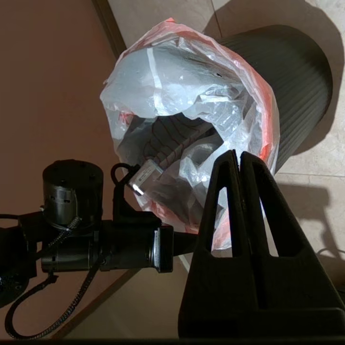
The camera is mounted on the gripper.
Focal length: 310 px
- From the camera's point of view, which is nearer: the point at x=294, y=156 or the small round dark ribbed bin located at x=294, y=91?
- the small round dark ribbed bin located at x=294, y=91
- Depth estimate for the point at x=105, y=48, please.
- 771 mm
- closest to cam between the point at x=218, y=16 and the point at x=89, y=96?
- the point at x=218, y=16
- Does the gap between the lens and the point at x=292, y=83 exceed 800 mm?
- no
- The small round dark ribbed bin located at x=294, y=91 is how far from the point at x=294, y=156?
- 224 mm
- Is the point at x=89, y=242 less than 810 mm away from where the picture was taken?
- yes
